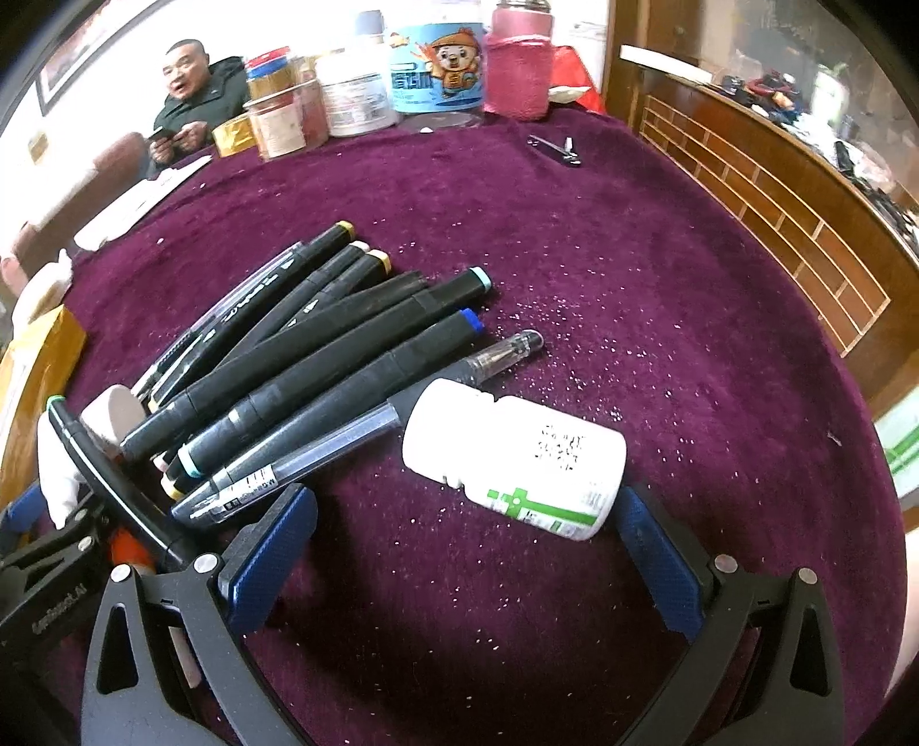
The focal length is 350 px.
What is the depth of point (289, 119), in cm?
25.3
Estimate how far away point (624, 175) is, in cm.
20.5
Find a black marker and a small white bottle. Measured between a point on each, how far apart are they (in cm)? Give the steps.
Black marker: at (419, 356), depth ≈ 12.7 cm
Small white bottle: at (537, 465), depth ≈ 8.5 cm
Offset across the image ≈ 4.6 cm
Depth offset = 12.7 - 8.5 = 4.2 cm
Distance = √(offset across the image² + depth offset²) = √(4.6² + 4.2²) = 6.2 cm
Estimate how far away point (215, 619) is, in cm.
4.5
